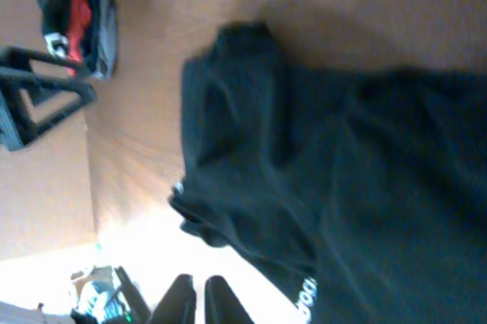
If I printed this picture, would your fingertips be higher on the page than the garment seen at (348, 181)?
No

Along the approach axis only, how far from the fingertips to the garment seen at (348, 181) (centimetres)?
6.2 cm

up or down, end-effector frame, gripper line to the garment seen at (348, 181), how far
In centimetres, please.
Up: 0.6 cm

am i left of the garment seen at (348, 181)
Yes

